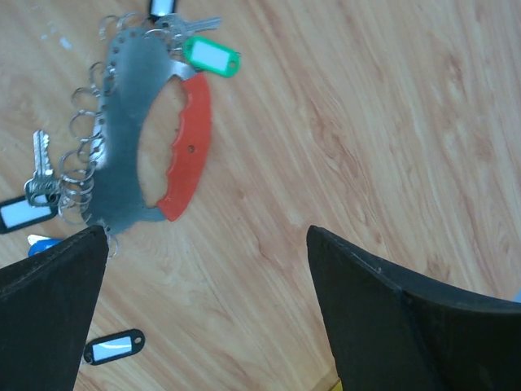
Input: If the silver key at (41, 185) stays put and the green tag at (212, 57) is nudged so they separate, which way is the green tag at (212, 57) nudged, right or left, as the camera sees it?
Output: right
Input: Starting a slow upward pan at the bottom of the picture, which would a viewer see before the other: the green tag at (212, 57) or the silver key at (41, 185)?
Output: the silver key
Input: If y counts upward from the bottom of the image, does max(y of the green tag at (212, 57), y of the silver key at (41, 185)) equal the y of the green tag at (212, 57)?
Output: yes
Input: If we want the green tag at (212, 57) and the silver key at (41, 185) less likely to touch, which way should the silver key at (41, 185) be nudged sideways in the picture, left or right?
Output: left
